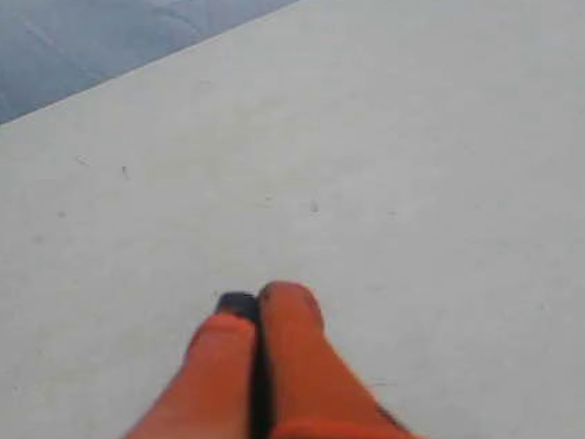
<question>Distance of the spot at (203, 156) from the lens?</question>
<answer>The camera is 47.6 cm from the spot at (203, 156).</answer>
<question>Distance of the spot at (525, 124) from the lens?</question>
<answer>The camera is 40.3 cm from the spot at (525, 124).</answer>
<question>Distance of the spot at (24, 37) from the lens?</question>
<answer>The camera is 61.2 cm from the spot at (24, 37).</answer>
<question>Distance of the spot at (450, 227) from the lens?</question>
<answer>The camera is 36.6 cm from the spot at (450, 227).</answer>
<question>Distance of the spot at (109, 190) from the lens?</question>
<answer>The camera is 47.5 cm from the spot at (109, 190).</answer>
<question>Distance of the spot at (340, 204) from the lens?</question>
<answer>The camera is 40.2 cm from the spot at (340, 204).</answer>
